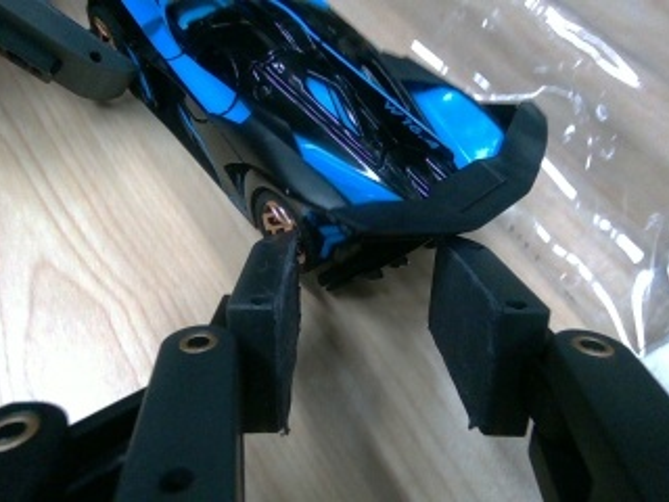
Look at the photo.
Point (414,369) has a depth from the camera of 11.5 cm.
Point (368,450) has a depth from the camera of 10.5 cm.
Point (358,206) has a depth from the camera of 8.4 cm.
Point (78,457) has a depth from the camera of 6.0 cm.
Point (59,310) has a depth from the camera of 11.4 cm.
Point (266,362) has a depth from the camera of 7.1 cm.
